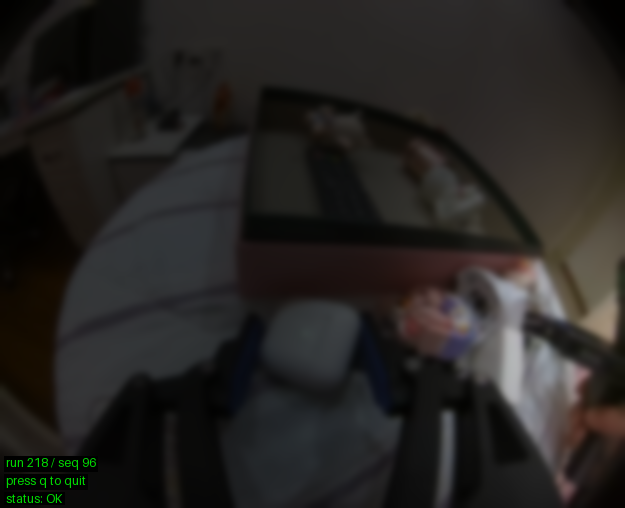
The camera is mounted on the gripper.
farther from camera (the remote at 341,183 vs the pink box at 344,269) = the remote
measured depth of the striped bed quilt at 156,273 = 0.121 metres
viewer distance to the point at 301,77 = 0.816 metres
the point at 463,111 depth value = 0.874 metres
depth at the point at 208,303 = 0.120 metres
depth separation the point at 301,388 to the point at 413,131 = 0.184 metres
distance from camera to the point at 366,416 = 0.100 metres
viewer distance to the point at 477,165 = 0.243 metres
